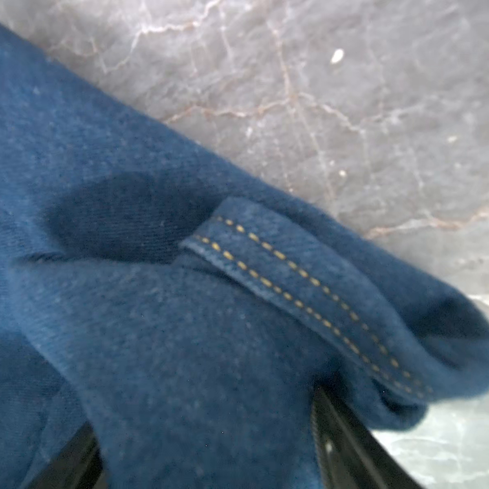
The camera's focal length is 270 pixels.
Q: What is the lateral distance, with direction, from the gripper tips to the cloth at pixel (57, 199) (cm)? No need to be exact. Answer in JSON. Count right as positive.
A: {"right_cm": -5}
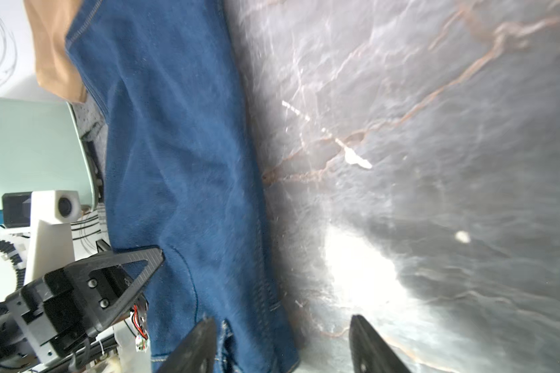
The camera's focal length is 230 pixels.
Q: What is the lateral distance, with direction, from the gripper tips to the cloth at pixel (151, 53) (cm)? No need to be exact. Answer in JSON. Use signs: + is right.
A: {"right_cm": -11}
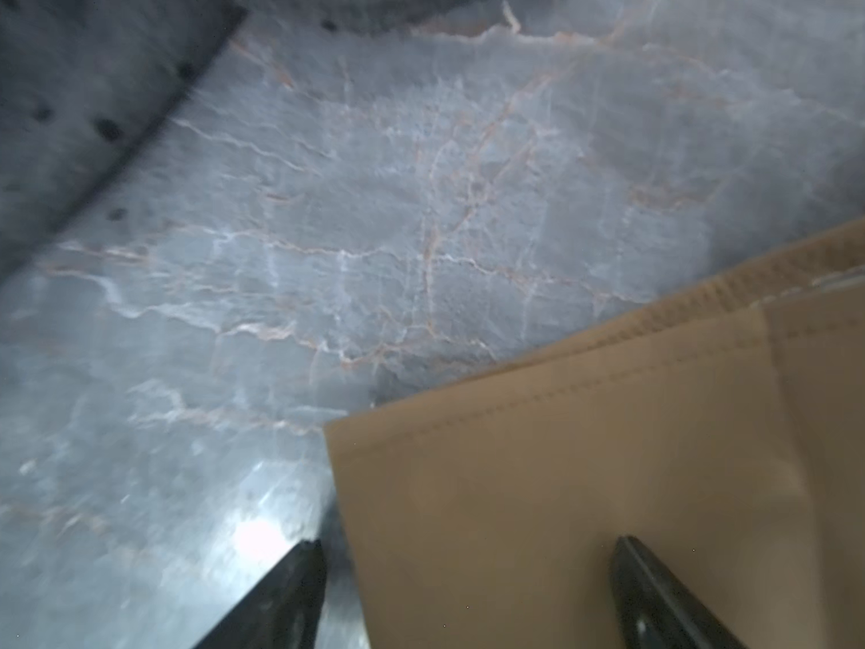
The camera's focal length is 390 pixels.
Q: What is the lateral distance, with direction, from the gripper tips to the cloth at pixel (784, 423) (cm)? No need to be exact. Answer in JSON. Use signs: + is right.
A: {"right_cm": 8}
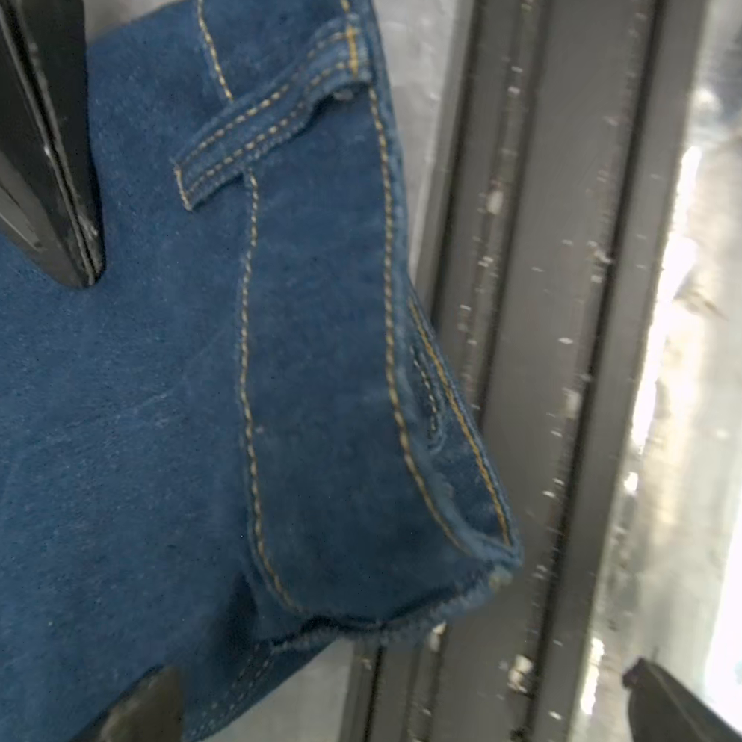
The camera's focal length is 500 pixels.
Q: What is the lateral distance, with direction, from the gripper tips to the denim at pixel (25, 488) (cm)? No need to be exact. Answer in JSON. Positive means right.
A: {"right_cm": -13}
